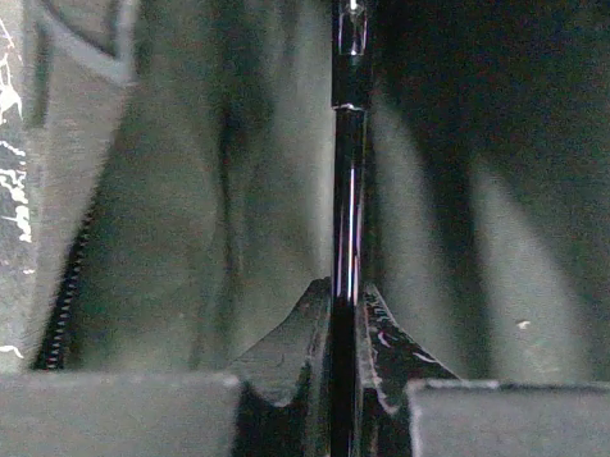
In this photo, of the point at (419, 252) and the point at (274, 338), the more distant one is the point at (419, 252).
Judging by eye, the point at (272, 382) is 8 centimetres from the camera.
As the crow flies, the point at (392, 366) to the point at (419, 252) is 17 centimetres.
